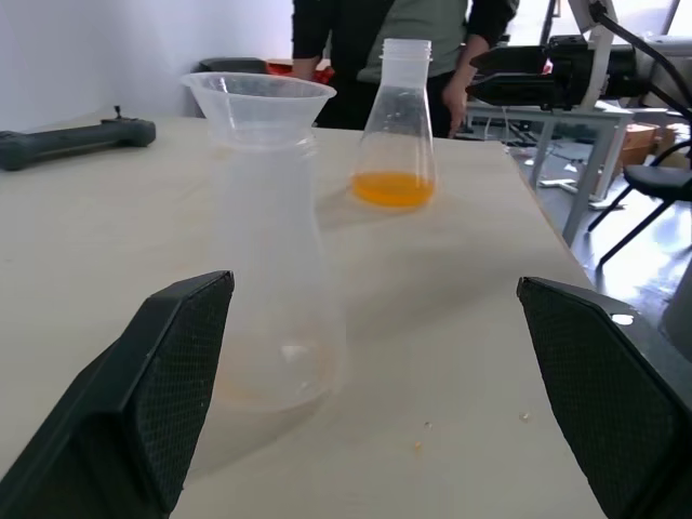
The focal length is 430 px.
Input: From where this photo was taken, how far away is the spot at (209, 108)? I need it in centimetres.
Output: About 14.7 cm.
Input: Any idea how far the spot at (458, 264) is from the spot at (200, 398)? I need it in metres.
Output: 0.302 m
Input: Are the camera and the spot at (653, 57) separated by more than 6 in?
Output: yes
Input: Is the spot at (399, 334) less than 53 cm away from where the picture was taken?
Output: yes
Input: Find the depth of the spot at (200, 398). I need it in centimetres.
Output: It's 8.1 cm away.
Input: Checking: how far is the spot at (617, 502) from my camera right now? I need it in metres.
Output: Its depth is about 0.067 m.
